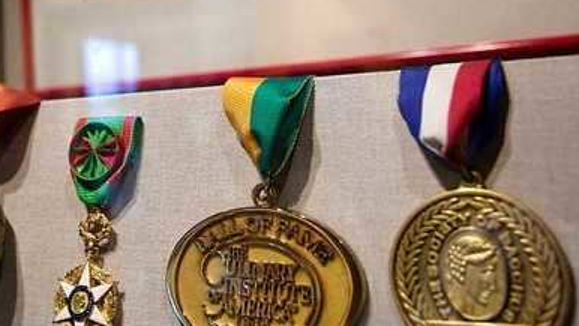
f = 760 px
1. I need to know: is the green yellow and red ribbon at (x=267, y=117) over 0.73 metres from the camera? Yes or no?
no
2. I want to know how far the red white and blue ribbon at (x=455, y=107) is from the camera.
0.269 metres
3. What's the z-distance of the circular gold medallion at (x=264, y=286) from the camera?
0.289 metres
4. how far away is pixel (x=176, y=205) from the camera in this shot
0.318 metres
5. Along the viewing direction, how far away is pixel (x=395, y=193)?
0.284 metres
